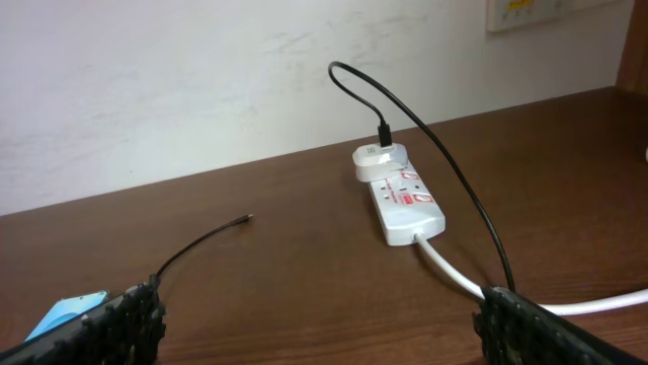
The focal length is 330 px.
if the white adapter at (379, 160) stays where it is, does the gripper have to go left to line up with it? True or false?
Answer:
false
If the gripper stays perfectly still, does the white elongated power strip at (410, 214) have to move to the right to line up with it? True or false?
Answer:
false
